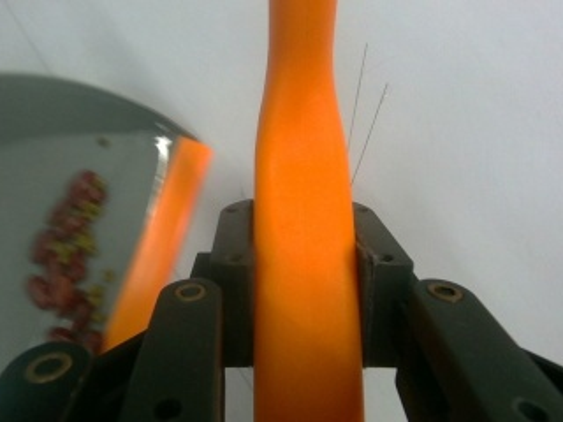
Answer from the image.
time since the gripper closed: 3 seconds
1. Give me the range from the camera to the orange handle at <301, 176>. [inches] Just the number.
3.6
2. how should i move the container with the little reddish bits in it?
keep it level so nothing spills
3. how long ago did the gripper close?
the gripper closed 3 seconds ago.
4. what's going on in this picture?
a dark gripper is holding an orange utensil or handle over a white surface, next to a grey dish or pan with small reddish and yellowish bits in it.
